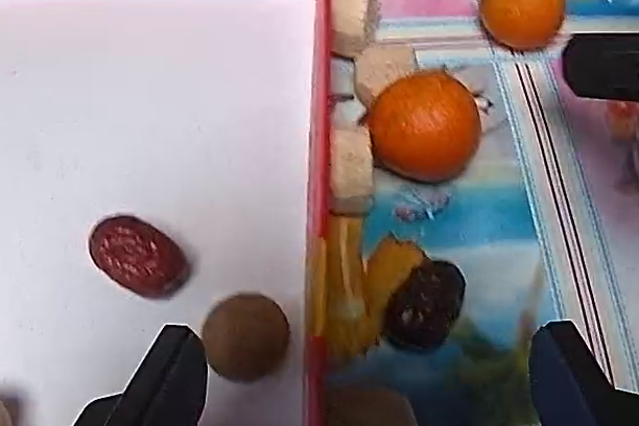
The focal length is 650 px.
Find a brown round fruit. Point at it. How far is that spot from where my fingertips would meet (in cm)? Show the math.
Where the fingertips would meet: at (367, 339), depth ~ 13.1 cm
Brown round fruit: at (246, 329), depth ~ 15.3 cm
Forward = object depth - fingertip depth = 15.3 - 13.1 = 2.2 cm
Right of the fingertips ~ -3.0 cm
Down from the fingertips ~ 0.4 cm
Total distance = sqrt(forward**2 + right**2 + down**2) = sqrt(2.2**2 + (-3.0)**2 + 0.4**2) = 3.7 cm
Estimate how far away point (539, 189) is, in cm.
20.3
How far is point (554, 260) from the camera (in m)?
0.19
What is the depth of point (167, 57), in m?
0.22
